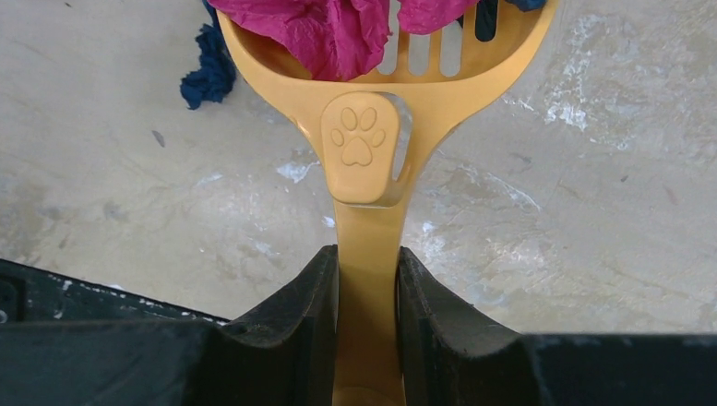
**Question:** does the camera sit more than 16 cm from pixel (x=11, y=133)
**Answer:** Yep

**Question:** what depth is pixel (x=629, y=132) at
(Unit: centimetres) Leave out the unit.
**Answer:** 27.3

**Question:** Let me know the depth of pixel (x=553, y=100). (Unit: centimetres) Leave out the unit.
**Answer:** 27.5

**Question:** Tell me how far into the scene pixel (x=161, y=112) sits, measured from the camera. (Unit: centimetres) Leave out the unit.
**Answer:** 31.6

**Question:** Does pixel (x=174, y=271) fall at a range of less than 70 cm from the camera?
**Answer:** Yep

